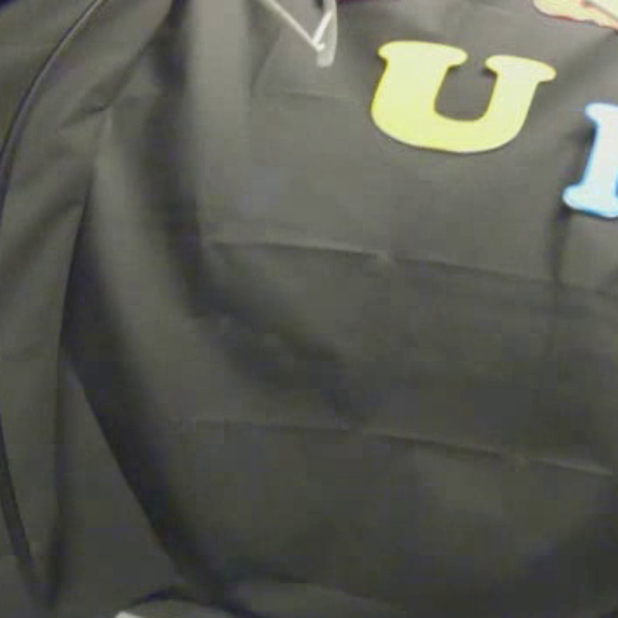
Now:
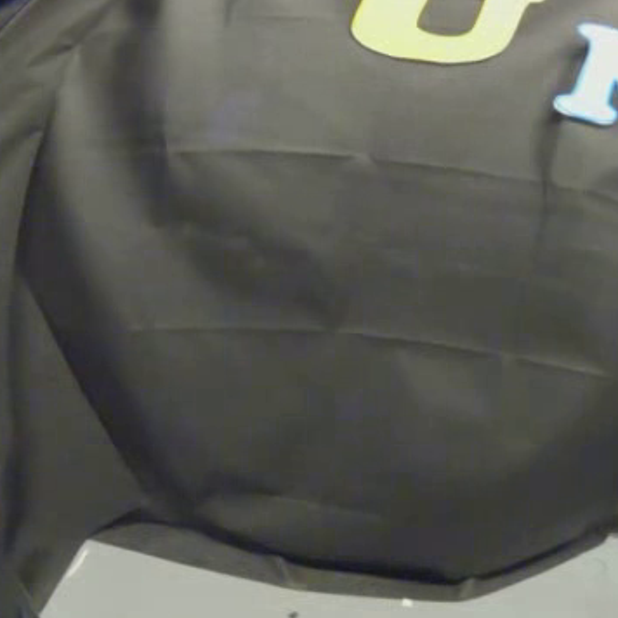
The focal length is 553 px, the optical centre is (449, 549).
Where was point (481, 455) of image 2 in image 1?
[496, 549]
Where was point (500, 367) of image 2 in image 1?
[515, 466]
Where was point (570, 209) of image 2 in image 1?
[579, 309]
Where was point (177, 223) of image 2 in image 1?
[214, 319]
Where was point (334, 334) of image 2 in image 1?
[360, 434]
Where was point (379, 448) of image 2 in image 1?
[400, 541]
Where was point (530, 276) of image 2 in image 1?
[543, 379]
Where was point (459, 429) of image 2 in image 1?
[475, 525]
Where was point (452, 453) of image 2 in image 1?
[468, 547]
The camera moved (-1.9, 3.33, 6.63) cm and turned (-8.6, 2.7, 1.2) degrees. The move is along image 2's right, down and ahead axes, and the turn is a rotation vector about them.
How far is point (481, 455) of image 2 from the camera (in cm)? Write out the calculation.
In image 1: (496, 549)
Lens distortion: too large to triangulate
Depth ~ 99.4 cm
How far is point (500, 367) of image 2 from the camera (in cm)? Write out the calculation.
In image 1: (515, 466)
Lens distortion: too large to triangulate
Depth ~ 90.3 cm
